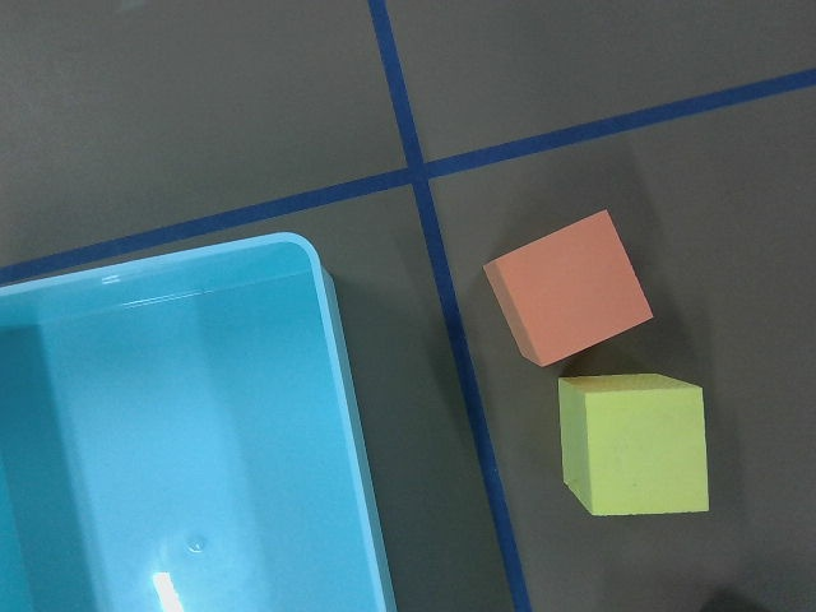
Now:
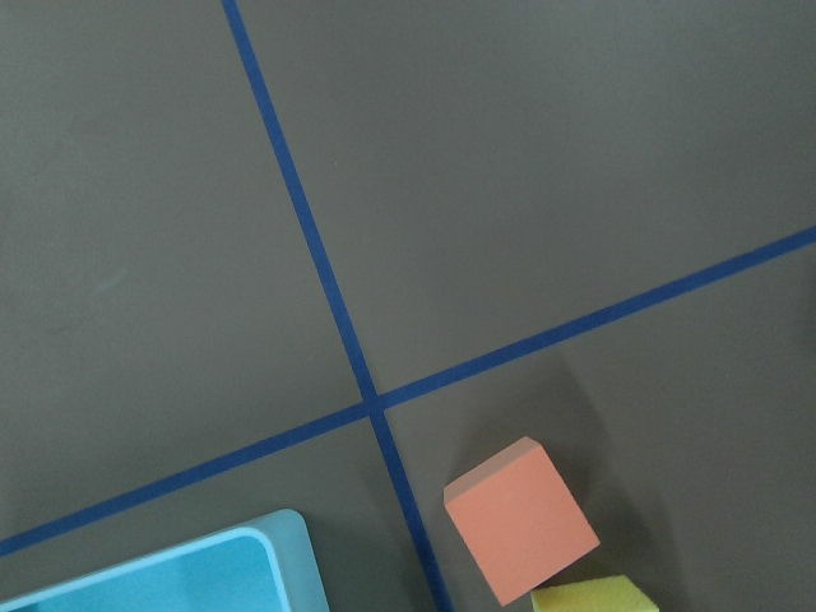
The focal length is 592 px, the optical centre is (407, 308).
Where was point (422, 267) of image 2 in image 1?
[490, 27]
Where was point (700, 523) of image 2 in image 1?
[741, 332]
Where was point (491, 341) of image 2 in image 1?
[554, 118]
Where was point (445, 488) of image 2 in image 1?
[486, 266]
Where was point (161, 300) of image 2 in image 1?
[194, 28]
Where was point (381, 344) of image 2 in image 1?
[435, 108]
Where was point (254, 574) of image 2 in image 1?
[274, 331]
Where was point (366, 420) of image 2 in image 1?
[408, 187]
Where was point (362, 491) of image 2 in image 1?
[396, 261]
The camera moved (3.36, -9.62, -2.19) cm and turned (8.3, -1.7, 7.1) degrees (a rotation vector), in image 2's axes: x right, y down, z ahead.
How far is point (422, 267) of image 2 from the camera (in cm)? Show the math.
Match in image 1: (490, 27)
Lens distortion: small
Corrected for the turn = (490, 27) rotated by (-8.3, 1.7, -7.1) degrees = (474, 116)
Disparity in y = 116 − 267 = -151 px
Pixels from centre = 116 − 308 = -192 px
Depth = (focal length × move down − pixels from centre × move ahead) / disparity = (592 × (-9.62) − (-192) × (-2.19)) / (-151) = (-5695.04 − 420.48) / (-151) = -6115.52 / (-151) = 40.5 cm
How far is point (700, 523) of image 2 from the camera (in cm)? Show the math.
Match in image 1: (741, 332)
Lens distortion: small
Corrected for the turn = (741, 332) rotated by (-8.3, 1.7, -7.1) degrees = (774, 376)
Disparity in y = 376 − 523 = -147 px
Pixels from centre = 376 − 308 = 68 px
Depth = (focal length × move down − pixels from centre × move ahead) / disparity = (592 × (-9.62) − 68 × (-2.19)) / (-147) = (-5695.04 − (-148.92)) / (-147) = -5546.12 / (-147) = 37.7 cm
